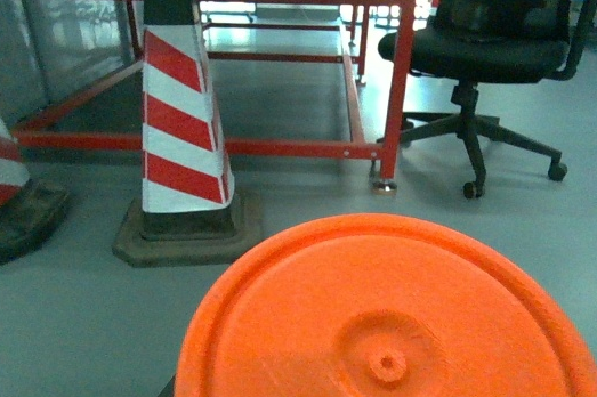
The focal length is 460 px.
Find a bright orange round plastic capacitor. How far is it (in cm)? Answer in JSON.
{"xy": [372, 351], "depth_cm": 6.5}
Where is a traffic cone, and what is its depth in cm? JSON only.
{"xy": [190, 218], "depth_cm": 111.7}
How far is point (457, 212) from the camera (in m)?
1.340
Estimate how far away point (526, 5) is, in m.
1.469
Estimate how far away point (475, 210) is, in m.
1.356
